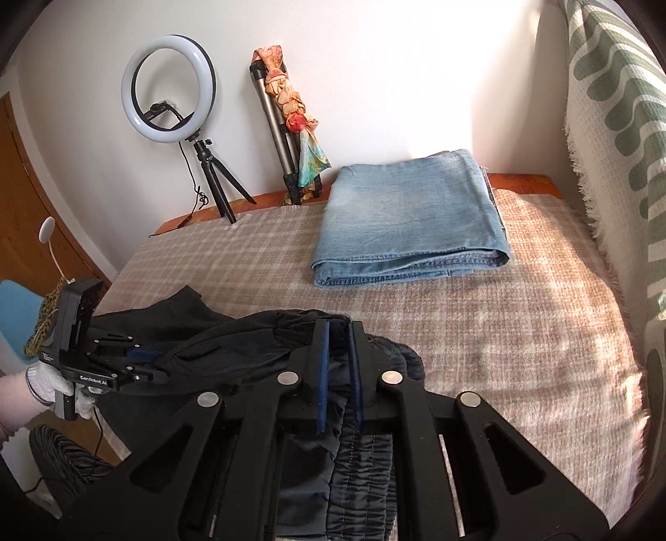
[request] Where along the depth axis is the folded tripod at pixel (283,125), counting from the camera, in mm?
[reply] approx. 413 millimeters
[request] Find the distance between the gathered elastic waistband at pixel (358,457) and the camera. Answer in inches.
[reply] approx. 6.3 inches
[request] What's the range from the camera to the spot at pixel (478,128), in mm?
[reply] approx. 372 millimeters
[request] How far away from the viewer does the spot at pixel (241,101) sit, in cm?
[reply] approx. 44.5 centimeters
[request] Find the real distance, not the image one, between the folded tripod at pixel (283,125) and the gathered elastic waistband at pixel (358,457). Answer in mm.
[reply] approx. 491 millimeters
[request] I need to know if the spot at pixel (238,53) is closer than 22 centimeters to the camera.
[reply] no
